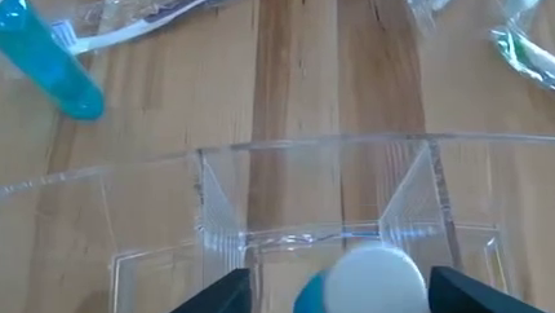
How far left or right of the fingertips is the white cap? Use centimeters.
Right: 0.3 cm.
